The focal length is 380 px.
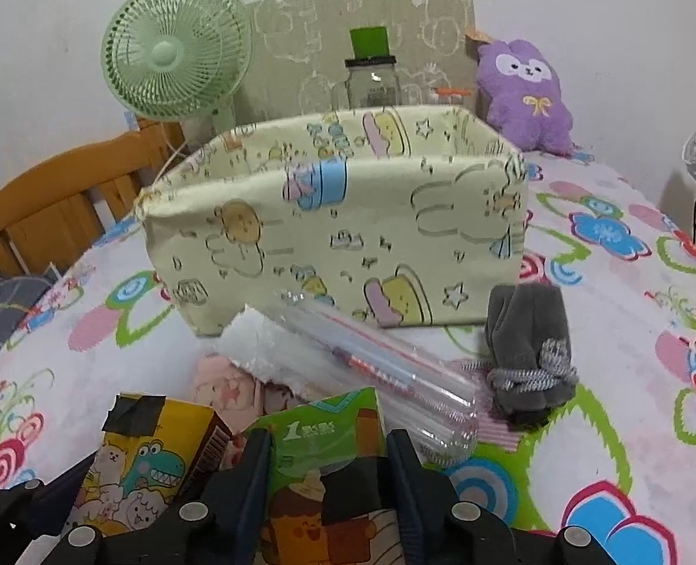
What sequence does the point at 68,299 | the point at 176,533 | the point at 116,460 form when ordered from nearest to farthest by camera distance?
1. the point at 176,533
2. the point at 116,460
3. the point at 68,299

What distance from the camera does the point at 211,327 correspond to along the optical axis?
0.714 ft

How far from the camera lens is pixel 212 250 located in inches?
7.19

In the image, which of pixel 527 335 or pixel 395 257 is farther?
pixel 395 257

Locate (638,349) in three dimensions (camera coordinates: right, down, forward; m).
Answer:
(0.171, 0.031, 0.171)

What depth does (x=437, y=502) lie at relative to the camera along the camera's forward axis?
3.00 inches

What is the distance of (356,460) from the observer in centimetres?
9.8

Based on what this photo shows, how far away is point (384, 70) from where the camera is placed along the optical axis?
0.457m

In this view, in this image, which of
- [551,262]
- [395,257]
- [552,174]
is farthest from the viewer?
[552,174]

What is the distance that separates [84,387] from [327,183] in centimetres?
20.7

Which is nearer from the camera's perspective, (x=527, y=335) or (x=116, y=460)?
(x=116, y=460)

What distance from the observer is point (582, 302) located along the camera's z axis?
0.687 ft

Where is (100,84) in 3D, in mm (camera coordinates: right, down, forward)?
(-495, -440, 582)

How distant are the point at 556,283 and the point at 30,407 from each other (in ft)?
1.259

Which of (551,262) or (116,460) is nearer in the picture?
(116,460)

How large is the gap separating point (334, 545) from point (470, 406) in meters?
0.079

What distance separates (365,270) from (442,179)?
59mm

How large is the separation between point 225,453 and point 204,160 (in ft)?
0.666

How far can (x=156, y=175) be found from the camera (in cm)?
67.0

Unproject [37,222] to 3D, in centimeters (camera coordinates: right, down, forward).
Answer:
(-81.1, -20.2, 74.5)

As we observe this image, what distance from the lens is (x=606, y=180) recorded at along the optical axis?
15.31 inches

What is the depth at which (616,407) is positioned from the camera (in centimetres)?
14.5

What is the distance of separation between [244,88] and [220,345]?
0.594 m
